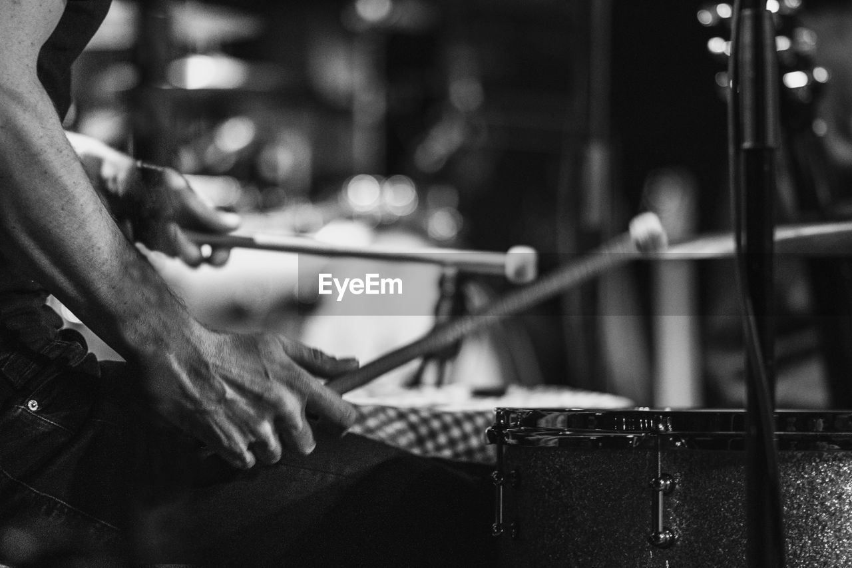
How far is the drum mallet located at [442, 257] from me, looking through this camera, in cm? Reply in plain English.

The estimated depth of the drum mallet located at [442, 257] from the camera is 112.5 cm.

